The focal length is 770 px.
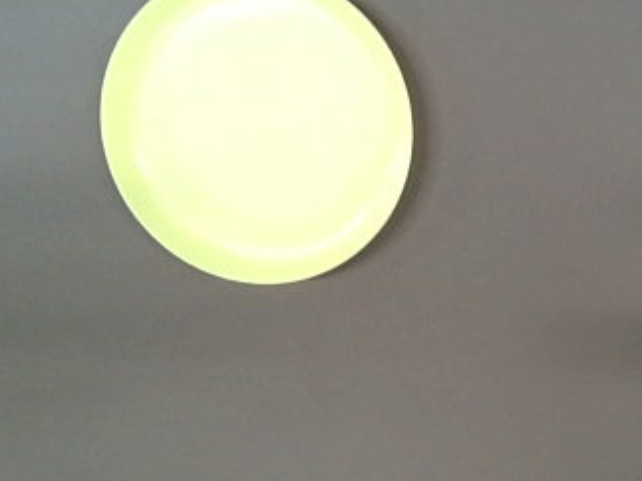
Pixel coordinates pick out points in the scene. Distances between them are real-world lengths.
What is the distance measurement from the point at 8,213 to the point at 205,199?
0.135 meters

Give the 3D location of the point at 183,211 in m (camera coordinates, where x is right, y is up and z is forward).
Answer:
(-0.082, 0.018, 0.493)

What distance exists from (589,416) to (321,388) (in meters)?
0.175

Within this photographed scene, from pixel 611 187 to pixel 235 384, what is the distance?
0.896 ft

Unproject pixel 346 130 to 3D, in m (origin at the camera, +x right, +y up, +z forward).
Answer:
(0.016, 0.065, 0.459)

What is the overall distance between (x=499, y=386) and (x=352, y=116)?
0.193 m

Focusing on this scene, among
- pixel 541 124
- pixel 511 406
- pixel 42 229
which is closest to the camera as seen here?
pixel 541 124

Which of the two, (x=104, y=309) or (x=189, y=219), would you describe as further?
(x=104, y=309)

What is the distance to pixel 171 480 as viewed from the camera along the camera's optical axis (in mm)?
550

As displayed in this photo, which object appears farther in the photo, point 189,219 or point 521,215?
point 189,219

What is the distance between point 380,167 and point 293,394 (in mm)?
164

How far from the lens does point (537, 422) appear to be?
48.1 centimetres

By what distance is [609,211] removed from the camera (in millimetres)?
441

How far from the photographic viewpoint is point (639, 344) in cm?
45.5

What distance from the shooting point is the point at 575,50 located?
0.425 m

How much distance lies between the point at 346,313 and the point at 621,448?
7.79 inches

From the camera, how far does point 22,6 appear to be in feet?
1.618

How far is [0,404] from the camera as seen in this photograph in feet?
1.852

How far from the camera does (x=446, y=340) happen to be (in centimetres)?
48.2

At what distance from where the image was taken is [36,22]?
0.494 m

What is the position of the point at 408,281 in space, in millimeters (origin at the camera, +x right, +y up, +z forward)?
(55, -25, 479)

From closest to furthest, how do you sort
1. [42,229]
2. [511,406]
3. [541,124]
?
[541,124], [511,406], [42,229]

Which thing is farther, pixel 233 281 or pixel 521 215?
pixel 233 281
